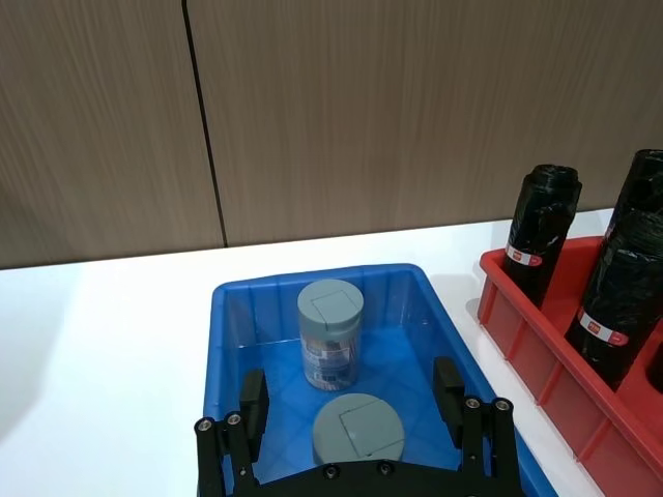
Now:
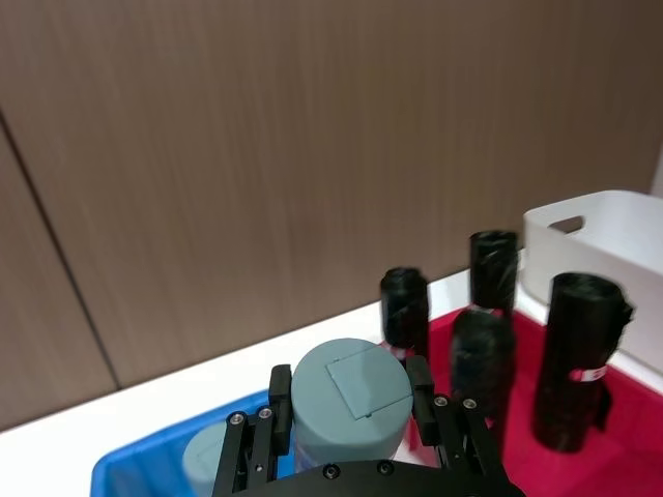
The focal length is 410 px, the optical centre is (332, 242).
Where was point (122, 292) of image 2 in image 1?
[246, 152]
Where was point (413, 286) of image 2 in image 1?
[563, 186]
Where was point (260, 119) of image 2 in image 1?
out of view
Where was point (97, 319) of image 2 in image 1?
[219, 174]
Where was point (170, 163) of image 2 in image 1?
[316, 22]
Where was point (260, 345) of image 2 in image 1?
[360, 237]
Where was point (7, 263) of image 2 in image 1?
[153, 99]
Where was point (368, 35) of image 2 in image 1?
out of view
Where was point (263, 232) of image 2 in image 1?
[390, 119]
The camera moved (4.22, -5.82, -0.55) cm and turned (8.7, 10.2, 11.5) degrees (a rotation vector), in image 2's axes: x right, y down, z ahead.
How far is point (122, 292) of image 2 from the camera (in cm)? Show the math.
Same point in image 1: (246, 152)
Lens distortion: small
Corrected for the turn = (246, 152) rotated by (-8.7, -10.2, -11.5) degrees = (158, 239)
Disparity in y = 239 - 292 = -53 px
Pixels from centre = 239 - 242 = -3 px
Depth = (focal length × move down - pixels from centre × move ahead) / disparity = (410 × (-5.82) - (-3) × (-0.55)) / (-53) = (-2386.2 - 1.65) / (-53) = -2387.85 / (-53) = 45.1 cm
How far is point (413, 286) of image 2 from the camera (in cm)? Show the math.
Same point in image 1: (563, 186)
Lens distortion: small
Corrected for the turn = (563, 186) rotated by (-8.7, -10.2, -11.5) degrees = (464, 216)
Disparity in y = 216 - 286 = -70 px
Pixels from centre = 216 - 242 = -26 px
Depth = (focal length × move down - pixels from centre × move ahead) / disparity = (410 × (-5.82) - (-26) × (-0.55)) / (-70) = (-2386.2 - 14.3) / (-70) = -2400.5 / (-70) = 34.3 cm
